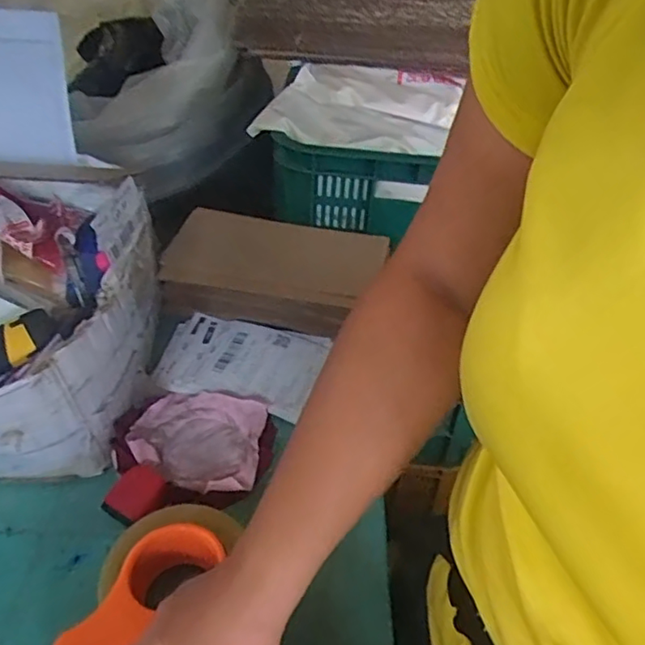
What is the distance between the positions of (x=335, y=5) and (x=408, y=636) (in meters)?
0.76

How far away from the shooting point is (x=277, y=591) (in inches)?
12.62

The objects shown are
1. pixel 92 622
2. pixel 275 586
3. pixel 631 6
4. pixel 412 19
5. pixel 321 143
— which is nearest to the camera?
pixel 631 6

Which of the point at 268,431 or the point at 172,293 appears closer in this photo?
the point at 268,431

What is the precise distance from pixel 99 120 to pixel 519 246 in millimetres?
829

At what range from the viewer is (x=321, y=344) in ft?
2.30

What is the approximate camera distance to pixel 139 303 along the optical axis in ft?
1.97

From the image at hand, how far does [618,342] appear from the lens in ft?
0.57

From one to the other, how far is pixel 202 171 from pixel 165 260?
0.32 m

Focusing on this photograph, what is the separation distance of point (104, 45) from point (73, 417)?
85.8 cm

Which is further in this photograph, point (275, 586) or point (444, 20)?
point (444, 20)

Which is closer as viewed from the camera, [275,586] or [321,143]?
[275,586]

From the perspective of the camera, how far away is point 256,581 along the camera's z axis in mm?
319

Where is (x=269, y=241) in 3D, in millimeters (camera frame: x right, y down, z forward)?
(-66, -101, 739)

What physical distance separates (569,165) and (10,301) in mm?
521

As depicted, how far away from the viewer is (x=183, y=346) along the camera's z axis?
2.312ft

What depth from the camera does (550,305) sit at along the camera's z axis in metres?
0.19

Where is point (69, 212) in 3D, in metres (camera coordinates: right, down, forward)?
(-0.282, -0.122, 0.659)

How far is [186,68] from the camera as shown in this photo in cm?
87.8

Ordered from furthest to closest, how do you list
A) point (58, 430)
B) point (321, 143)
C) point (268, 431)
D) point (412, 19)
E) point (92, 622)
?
point (412, 19) > point (321, 143) > point (268, 431) > point (58, 430) > point (92, 622)

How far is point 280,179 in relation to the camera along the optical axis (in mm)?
757

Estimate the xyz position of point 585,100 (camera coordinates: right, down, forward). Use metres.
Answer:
(0.083, -0.070, 0.188)

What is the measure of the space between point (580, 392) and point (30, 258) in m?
0.57
